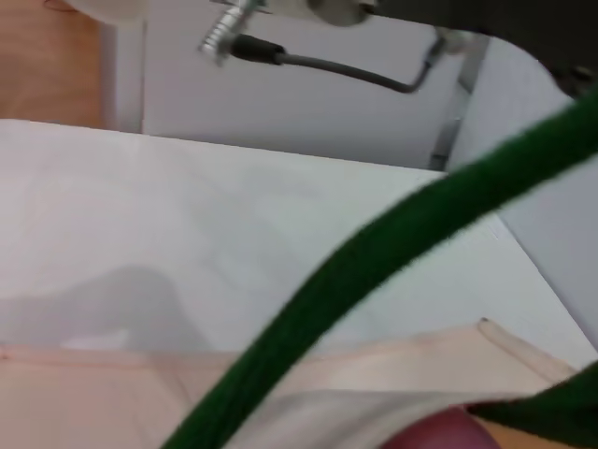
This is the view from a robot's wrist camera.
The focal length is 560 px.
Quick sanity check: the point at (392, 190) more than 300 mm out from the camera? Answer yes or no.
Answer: yes
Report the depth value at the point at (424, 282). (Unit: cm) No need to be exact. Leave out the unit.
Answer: 52
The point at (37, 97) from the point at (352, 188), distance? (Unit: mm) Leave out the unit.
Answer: 2149
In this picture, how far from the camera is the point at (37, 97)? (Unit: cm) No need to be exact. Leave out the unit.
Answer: 239
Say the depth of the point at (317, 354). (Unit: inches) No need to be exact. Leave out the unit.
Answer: 16
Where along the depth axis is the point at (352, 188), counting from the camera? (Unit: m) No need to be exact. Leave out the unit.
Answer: 0.65
